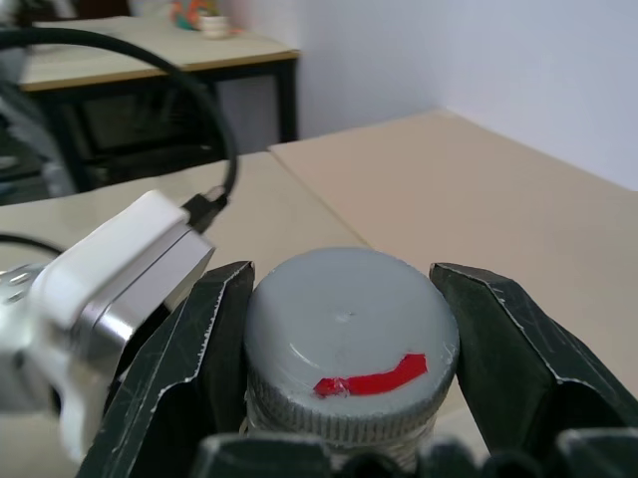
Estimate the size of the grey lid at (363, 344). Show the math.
True size ≈ 4.2 cm
Edge pixels: (245, 341), (457, 348)
Apparent size = √((457 − 245)² + (348 − 341)²) = 212 px
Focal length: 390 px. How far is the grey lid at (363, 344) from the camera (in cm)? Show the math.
Distance = focal length × true size / apparent size = 390 × 4.2 / 212 = 7.7 cm
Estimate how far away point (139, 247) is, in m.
0.112
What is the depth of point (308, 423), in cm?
6.8
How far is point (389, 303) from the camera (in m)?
0.085
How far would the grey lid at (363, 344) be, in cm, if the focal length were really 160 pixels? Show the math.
Distance = focal length × true size / apparent size = 160 × 4.2 / 212 = 3.2 cm
